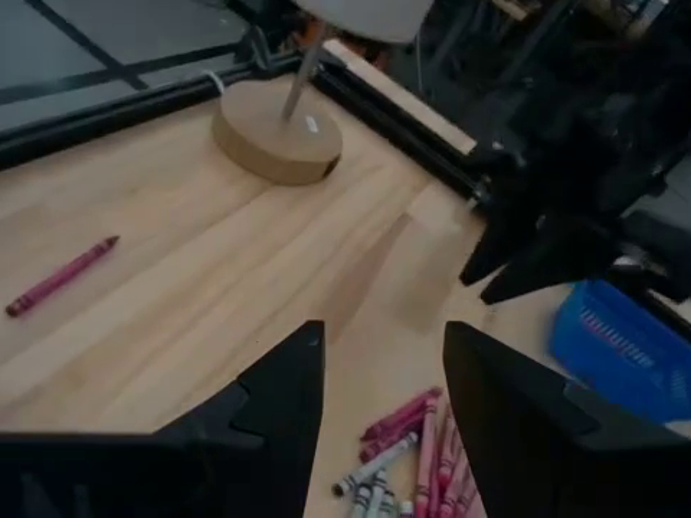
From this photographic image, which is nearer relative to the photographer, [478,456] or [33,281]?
[478,456]

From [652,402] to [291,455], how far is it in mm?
514

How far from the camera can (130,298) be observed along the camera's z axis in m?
0.329

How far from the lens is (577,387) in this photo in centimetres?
7.2

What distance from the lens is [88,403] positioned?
274 mm

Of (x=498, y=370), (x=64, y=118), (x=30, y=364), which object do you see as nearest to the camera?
(x=498, y=370)

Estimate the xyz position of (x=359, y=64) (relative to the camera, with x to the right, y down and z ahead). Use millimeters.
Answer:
(23, -324, 777)

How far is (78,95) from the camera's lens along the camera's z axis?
67.29 inches

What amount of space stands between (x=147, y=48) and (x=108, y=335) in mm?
2177

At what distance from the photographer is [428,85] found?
303.4 centimetres

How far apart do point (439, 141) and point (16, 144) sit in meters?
0.507

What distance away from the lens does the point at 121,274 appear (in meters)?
0.339

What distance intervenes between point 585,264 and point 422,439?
171 millimetres

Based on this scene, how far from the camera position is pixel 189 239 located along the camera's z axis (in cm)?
38.7

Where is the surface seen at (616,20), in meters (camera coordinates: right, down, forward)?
(1.274, -1.119, 2.178)

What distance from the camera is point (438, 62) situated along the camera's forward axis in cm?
304.8

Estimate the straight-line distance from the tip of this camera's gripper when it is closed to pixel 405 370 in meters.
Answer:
0.298

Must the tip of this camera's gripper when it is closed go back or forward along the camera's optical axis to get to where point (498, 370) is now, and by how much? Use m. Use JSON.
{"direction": "back", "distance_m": 0.031}

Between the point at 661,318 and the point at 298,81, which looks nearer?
the point at 298,81

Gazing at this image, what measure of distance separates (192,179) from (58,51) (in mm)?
1848

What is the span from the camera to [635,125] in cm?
28.8

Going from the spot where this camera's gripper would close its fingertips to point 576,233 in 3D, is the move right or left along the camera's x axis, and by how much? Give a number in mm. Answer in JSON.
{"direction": "right", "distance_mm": 133}

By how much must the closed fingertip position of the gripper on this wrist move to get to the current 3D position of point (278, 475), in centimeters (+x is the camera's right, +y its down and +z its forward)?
(-1.9, 0.9, -4.8)

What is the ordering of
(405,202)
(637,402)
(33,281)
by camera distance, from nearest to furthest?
(33,281) → (637,402) → (405,202)

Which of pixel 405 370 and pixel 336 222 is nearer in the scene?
pixel 405 370

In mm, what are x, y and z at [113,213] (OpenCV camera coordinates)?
(-185, -36, 370)

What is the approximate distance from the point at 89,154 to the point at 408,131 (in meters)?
0.417
